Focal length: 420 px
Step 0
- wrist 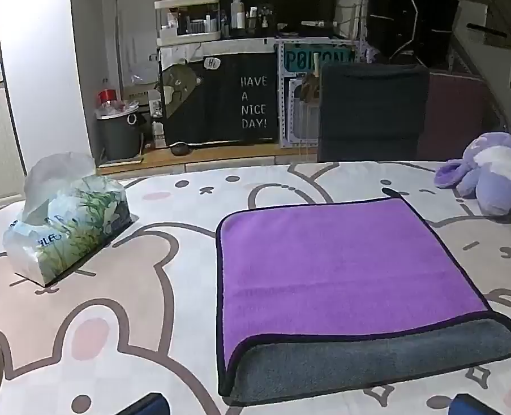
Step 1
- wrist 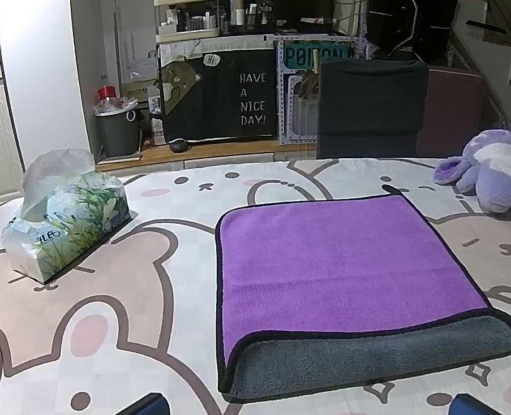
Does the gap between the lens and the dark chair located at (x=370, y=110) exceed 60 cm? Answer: Yep.
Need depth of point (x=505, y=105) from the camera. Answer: Roughly 221.3 cm.
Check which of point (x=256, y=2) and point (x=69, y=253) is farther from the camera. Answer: Point (x=256, y=2).
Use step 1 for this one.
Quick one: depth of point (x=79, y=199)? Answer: Roughly 53.1 cm.
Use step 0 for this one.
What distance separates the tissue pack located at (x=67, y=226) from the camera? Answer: Roughly 50.8 cm.
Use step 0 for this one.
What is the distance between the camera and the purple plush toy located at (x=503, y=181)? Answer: Roughly 58.0 cm.
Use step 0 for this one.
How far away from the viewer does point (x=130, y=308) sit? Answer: Roughly 44.9 cm.
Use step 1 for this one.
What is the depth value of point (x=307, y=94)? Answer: Roughly 217.7 cm.
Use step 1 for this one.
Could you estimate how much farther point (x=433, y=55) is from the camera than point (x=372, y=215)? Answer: Roughly 145.0 cm.
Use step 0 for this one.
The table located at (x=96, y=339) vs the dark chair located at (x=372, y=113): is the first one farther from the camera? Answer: Nope.
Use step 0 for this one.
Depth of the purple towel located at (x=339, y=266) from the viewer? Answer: Roughly 48.9 cm.
